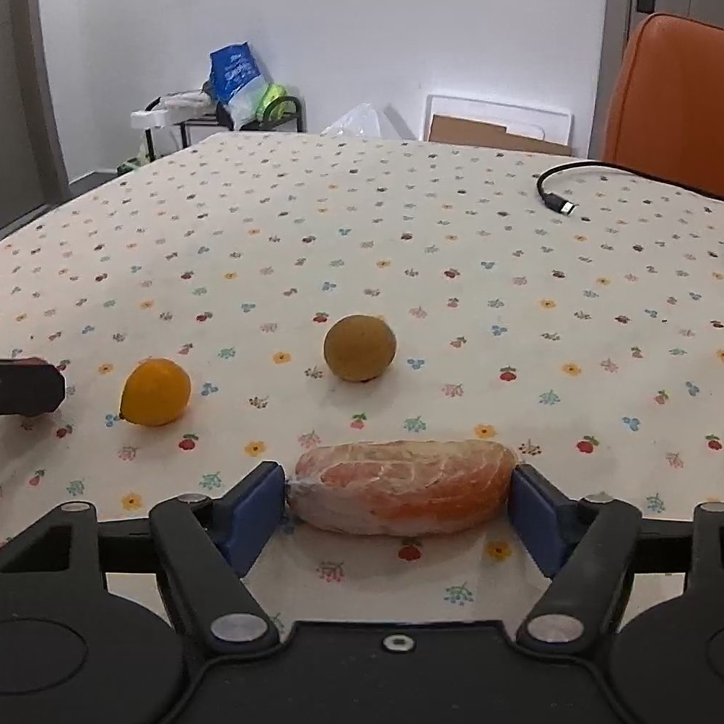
From the camera's viewpoint, on which side of the orange at (156, 393) is the peeled pomelo segment not located: right or left? Left.
Counting items across the picture from one side, which side, right or left, should you count from for the peeled pomelo segment to be counted before the orange at (156, 393)? Right.
With +z pointing forward from the camera, does the brown-green round fruit at (360, 347) have the greater z coordinate compared with the peeled pomelo segment? Yes.
If y counts upward from the bottom of the image, does max(y of the brown-green round fruit at (360, 347), y of the peeled pomelo segment) equal the y of the brown-green round fruit at (360, 347)? Yes.
Which of the peeled pomelo segment or the brown-green round fruit at (360, 347) would a wiper moving upward from the image's bottom border reach sooner? The peeled pomelo segment.
